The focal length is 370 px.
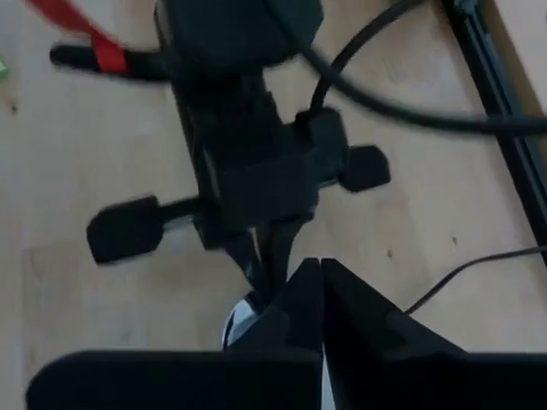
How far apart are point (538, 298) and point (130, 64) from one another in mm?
398

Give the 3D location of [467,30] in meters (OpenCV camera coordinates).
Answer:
(0.227, -0.204, 0.423)

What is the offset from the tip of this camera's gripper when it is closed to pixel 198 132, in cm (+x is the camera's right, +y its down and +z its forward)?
(-5.1, -5.6, 7.9)

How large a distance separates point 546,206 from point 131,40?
1.486ft

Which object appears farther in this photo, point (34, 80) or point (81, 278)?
point (34, 80)

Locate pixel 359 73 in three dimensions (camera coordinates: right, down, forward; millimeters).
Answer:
(95, -144, 404)

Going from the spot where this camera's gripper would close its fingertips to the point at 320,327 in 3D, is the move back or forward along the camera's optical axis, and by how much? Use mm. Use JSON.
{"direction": "back", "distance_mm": 42}

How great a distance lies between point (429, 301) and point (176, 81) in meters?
0.283

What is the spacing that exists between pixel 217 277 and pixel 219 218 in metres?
0.108

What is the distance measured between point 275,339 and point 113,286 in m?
0.279

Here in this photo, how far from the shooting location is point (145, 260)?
0.312 m

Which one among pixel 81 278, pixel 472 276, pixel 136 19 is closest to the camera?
pixel 81 278

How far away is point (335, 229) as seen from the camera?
343 mm

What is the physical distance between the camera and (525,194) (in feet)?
1.226

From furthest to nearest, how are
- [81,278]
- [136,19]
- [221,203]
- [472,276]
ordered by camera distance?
[136,19] → [472,276] → [81,278] → [221,203]

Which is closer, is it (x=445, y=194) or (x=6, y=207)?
(x=6, y=207)

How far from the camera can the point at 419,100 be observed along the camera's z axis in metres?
0.402

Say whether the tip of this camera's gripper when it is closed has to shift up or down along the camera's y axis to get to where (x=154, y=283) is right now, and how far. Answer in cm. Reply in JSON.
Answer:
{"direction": "down", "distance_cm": 4.5}

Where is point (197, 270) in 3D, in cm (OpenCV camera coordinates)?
(-6.4, 5.6, 31.6)

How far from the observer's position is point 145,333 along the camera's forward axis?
0.295m

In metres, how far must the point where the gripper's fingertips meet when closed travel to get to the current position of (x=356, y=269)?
0.237

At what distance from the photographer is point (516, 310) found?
0.340m

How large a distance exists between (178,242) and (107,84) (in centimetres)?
17.2

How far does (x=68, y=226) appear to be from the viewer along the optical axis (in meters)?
0.314

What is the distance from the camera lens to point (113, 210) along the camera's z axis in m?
0.205

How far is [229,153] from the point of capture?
0.551 feet

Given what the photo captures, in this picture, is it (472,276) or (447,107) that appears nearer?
(472,276)
